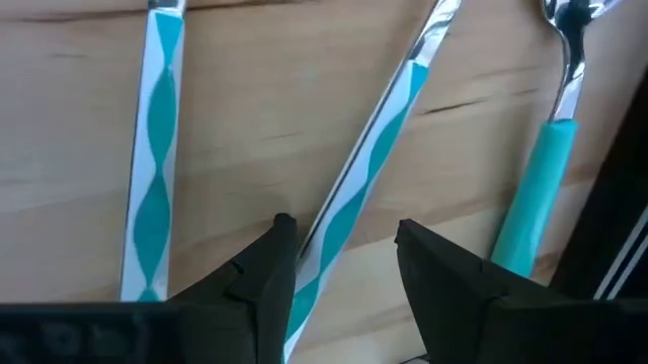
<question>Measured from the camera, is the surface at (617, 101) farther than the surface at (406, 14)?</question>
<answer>Yep</answer>
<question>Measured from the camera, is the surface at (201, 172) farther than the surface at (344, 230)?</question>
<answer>Nope</answer>
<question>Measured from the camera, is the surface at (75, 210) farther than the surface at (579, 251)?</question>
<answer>Nope</answer>
